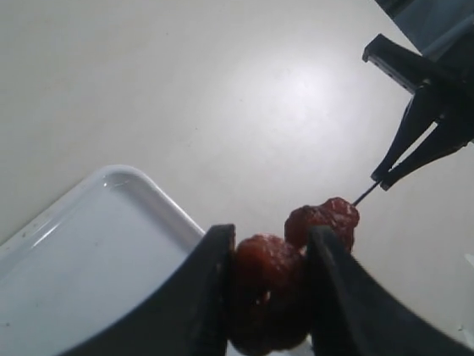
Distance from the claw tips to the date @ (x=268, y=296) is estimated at 0.6 in.
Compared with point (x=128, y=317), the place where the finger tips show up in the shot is higher.
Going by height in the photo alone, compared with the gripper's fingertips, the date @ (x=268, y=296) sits lower.
